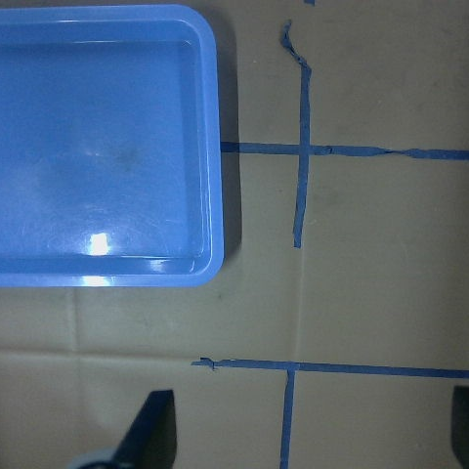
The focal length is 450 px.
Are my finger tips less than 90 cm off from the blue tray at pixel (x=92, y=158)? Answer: Yep.
